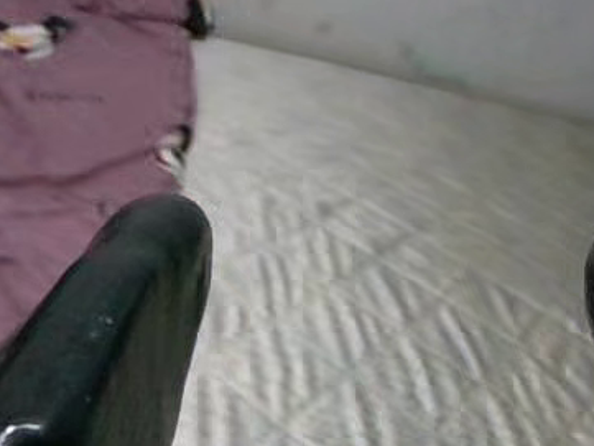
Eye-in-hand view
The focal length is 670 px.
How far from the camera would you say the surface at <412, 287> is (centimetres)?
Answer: 75.1 centimetres.
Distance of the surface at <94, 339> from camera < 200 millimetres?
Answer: Yes
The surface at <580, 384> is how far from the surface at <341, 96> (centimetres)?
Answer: They're about 67.9 centimetres apart.
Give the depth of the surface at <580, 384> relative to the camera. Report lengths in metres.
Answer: Estimated at 0.681 metres.
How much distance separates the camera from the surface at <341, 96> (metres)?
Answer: I'd say 1.188 metres.
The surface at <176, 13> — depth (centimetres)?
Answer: Its depth is about 113.3 centimetres.
